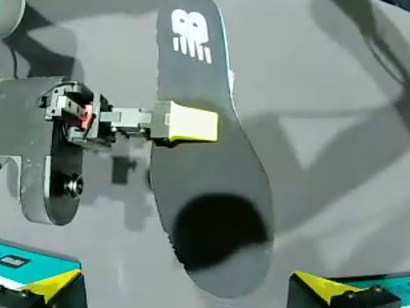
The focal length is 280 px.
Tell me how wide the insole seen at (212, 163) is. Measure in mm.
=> The estimated width of the insole seen at (212, 163) is 77 mm.
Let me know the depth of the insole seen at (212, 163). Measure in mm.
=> From the lens, the insole seen at (212, 163) is about 212 mm away.
